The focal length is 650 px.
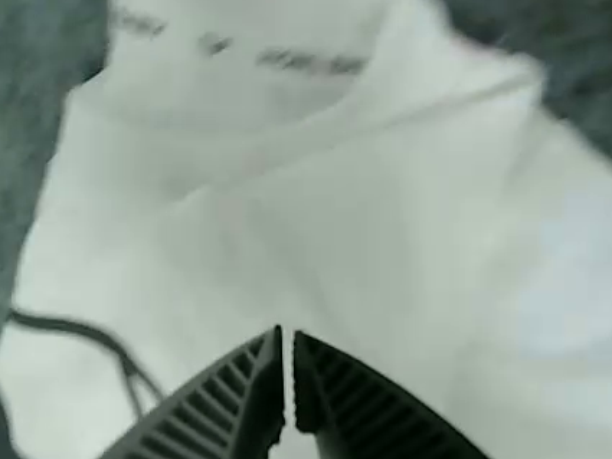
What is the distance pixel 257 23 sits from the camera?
0.17 meters

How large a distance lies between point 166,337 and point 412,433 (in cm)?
10.6

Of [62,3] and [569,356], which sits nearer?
[569,356]

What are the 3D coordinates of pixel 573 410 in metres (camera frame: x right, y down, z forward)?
(0.068, 0.046, 0.162)

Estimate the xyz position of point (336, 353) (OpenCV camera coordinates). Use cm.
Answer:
(0.6, 2.3, 11.9)

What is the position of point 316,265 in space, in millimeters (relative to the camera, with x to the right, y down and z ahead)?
(3, 10, 172)

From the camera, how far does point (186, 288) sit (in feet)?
0.60

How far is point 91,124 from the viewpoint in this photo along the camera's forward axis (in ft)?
0.61

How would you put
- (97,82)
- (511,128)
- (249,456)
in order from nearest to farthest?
1. (249,456)
2. (511,128)
3. (97,82)

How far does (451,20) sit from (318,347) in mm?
90

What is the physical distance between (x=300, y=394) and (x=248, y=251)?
6.6 centimetres

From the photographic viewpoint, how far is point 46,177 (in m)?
0.19

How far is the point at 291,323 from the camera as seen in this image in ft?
0.57

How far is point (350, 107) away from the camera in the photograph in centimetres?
16.8

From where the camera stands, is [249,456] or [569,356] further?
[569,356]

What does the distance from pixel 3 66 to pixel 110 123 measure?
37 mm

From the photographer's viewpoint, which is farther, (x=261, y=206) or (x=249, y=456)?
(x=261, y=206)

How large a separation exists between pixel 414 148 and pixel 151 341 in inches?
3.60

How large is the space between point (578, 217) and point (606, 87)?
0.105 ft

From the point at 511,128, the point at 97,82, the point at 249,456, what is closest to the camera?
the point at 249,456

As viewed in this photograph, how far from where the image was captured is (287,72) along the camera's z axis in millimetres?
170

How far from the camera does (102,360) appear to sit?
191 millimetres

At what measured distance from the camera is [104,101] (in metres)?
0.18
